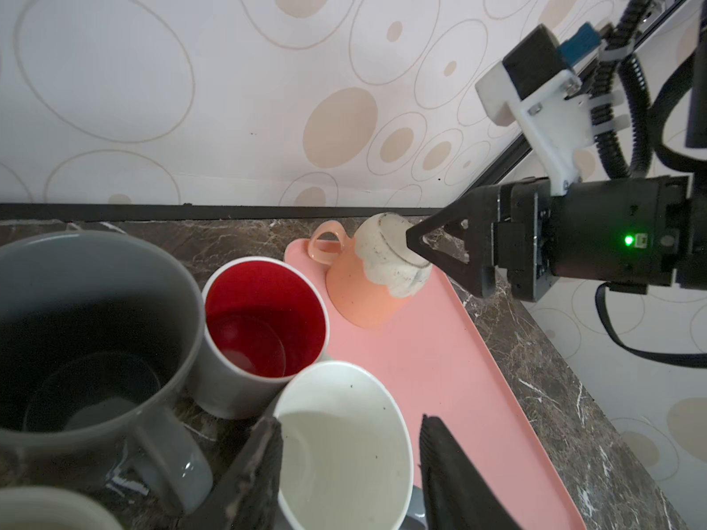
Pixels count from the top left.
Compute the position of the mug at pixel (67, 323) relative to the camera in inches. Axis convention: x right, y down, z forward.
(-5.7, 1.1, 6.0)
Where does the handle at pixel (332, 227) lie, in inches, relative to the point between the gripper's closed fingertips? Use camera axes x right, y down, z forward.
(-0.7, -3.5, 8.7)
